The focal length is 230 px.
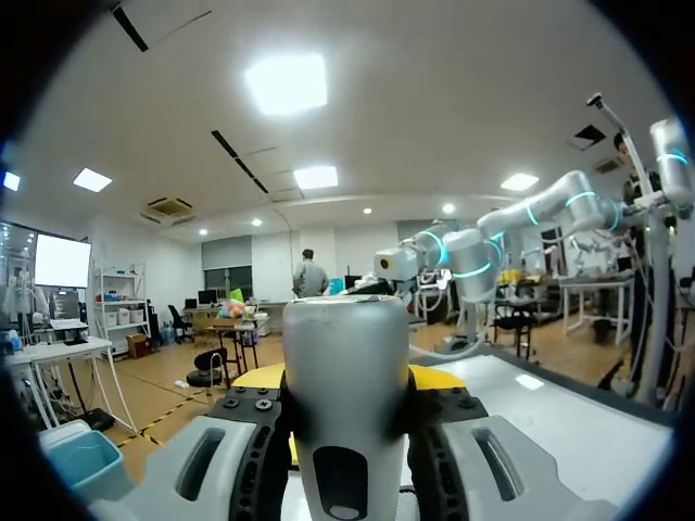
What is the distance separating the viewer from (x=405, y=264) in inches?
18.94

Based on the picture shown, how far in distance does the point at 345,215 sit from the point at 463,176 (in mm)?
2463

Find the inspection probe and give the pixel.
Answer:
(348,359)

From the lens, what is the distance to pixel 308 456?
74mm

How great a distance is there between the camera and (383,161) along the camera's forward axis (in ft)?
9.358

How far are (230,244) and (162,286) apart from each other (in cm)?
203.0

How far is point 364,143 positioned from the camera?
2.427 metres

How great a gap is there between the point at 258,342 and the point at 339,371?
4.899 m

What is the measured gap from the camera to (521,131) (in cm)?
187.9

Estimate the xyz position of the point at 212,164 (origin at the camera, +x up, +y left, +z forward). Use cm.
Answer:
(129.3, 174.1, 224.3)

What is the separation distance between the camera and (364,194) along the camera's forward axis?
3.905 m

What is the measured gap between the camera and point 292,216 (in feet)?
14.521

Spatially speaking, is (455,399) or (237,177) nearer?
(455,399)

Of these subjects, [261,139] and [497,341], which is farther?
[497,341]

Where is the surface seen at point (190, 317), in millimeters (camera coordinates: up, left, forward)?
(-1132, 3771, 4288)

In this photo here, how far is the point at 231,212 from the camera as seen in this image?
12.461 feet

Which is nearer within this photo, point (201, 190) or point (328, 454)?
point (328, 454)

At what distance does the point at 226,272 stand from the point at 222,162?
3.518 meters
